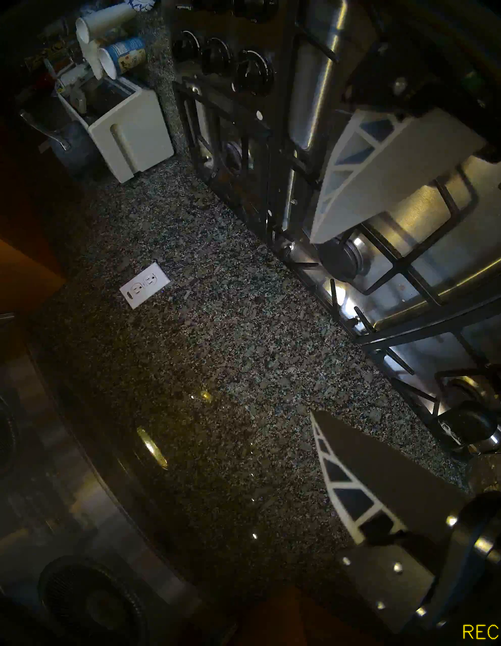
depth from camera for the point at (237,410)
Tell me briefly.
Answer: The depth of the point at (237,410) is 52.1 cm.
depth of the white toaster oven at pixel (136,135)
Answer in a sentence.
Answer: The depth of the white toaster oven at pixel (136,135) is 53.6 cm.
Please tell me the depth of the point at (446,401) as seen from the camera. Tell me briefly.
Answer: The point at (446,401) sits 34.1 cm from the camera.
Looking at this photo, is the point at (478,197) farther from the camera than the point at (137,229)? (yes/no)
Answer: no
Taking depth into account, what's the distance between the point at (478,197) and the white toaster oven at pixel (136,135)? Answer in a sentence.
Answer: The distance separating the point at (478,197) and the white toaster oven at pixel (136,135) is roughly 71.0 cm.
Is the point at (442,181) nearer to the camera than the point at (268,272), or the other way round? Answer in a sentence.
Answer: In this photo, of the point at (268,272) and the point at (442,181), the one closer to the camera is the point at (442,181).
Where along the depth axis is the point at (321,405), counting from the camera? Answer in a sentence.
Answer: The point at (321,405) lies at roughly 52.0 cm from the camera.
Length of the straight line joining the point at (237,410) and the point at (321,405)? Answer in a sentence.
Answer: The real-world distance between the point at (237,410) and the point at (321,405) is approximately 18.0 cm.
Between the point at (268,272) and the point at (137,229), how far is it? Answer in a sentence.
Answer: The point at (137,229) and the point at (268,272) sit about 36.5 cm from each other.
